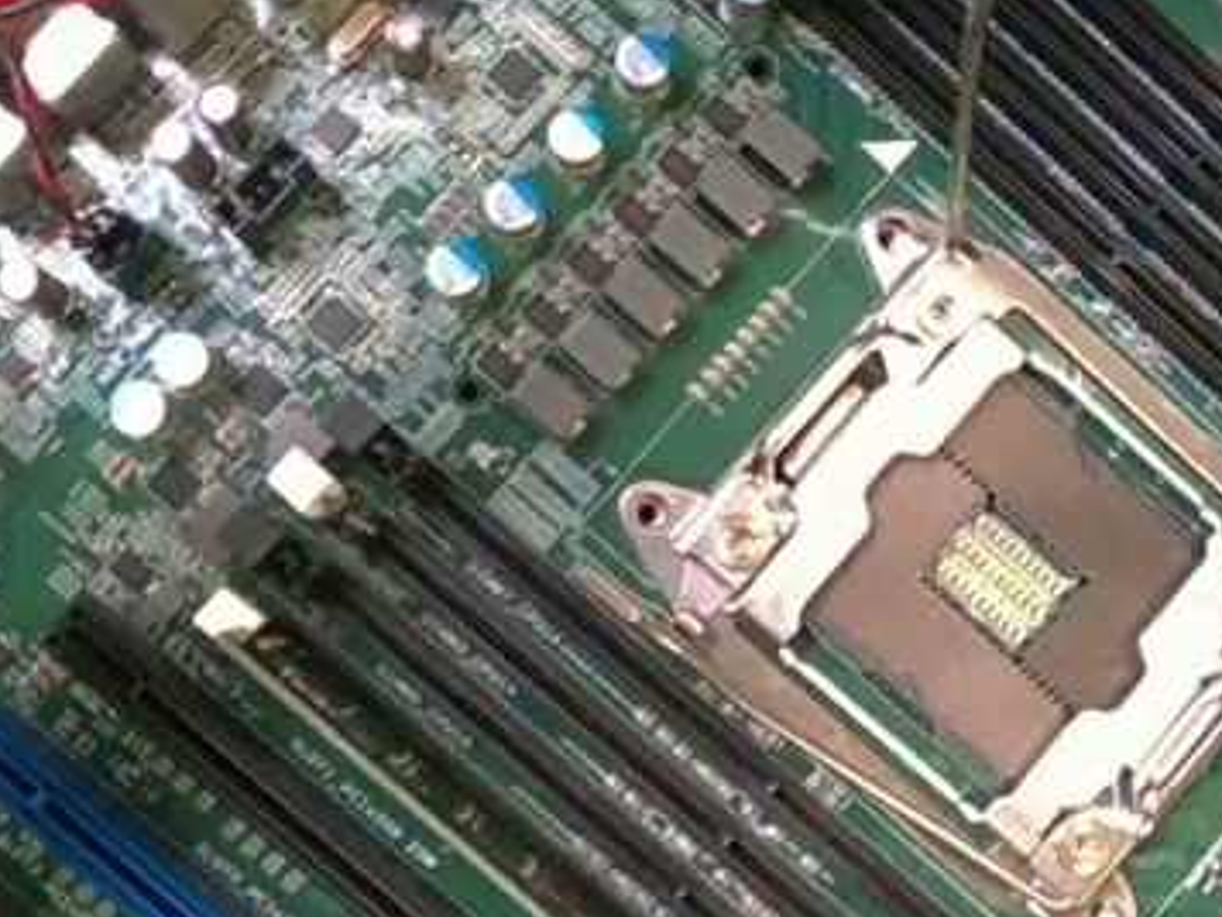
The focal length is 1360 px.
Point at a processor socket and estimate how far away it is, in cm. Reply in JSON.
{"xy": [1000, 582], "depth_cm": 20.9}
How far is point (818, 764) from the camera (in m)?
0.21
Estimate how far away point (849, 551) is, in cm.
20.2
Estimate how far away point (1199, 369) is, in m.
0.21
